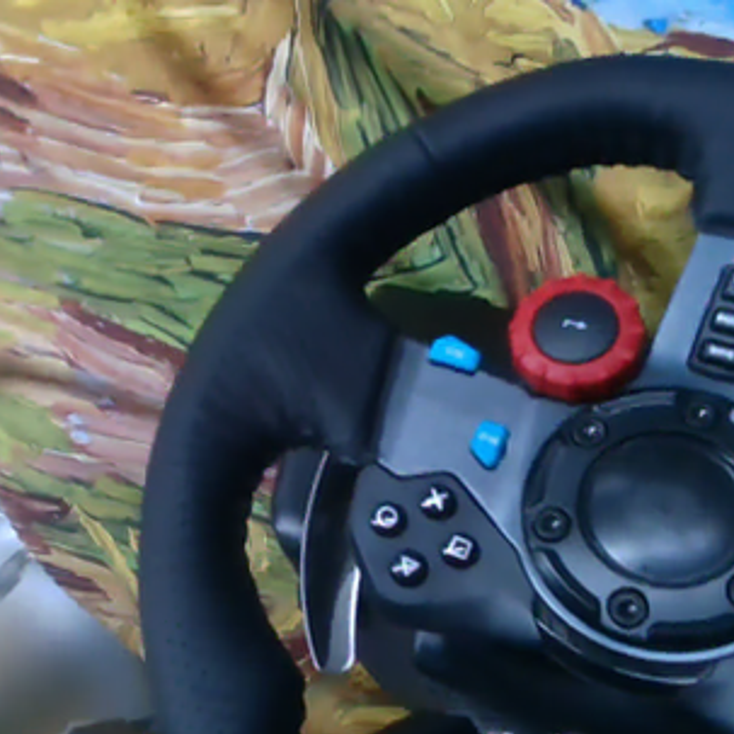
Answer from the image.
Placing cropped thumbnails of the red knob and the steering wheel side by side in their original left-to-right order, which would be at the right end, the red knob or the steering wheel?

The steering wheel

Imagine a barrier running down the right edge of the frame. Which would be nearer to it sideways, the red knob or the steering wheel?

The steering wheel

